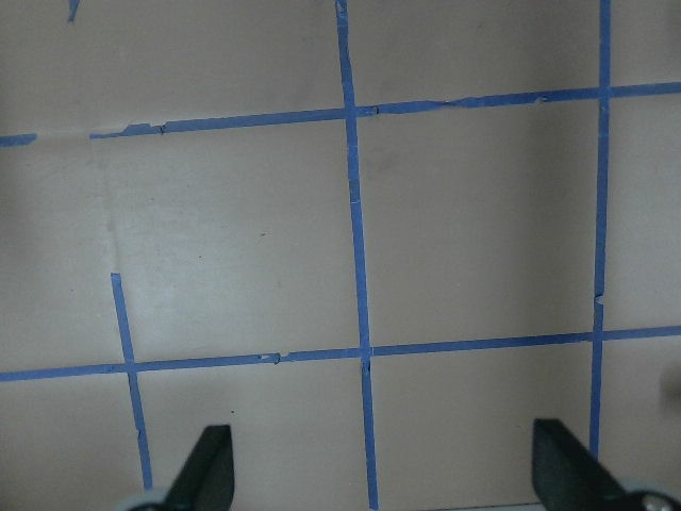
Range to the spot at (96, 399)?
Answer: Roughly 52.8 centimetres.
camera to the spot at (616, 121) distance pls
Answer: Maybe 46.7 centimetres.
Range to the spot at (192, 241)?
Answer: It's about 49.4 centimetres away.
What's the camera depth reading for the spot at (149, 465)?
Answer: The depth is 54.3 centimetres.
